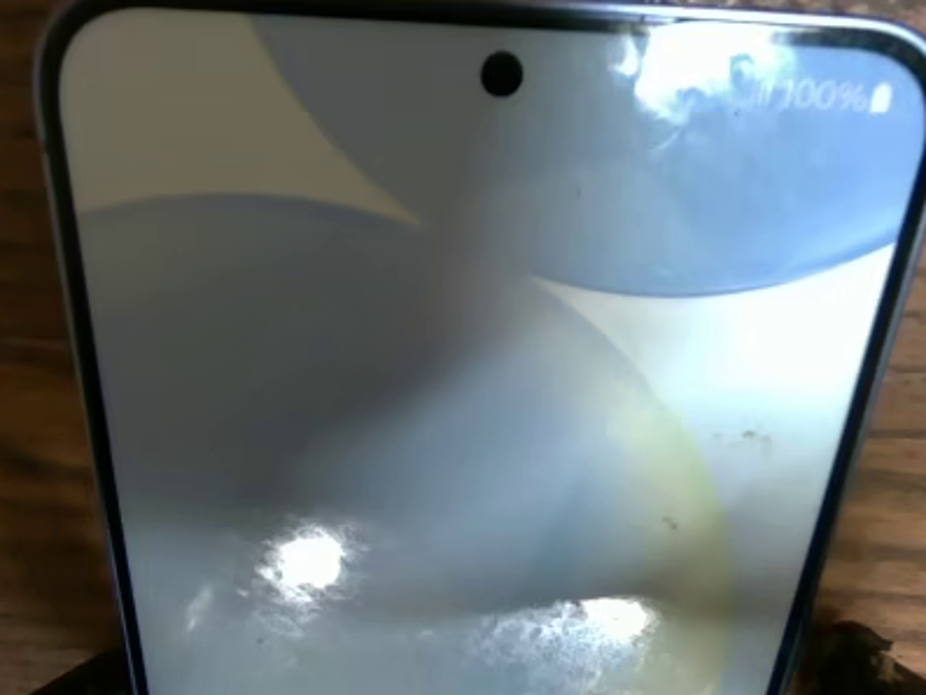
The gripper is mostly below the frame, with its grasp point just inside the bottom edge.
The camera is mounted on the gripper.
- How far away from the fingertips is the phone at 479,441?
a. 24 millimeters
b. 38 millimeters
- b. 38 millimeters
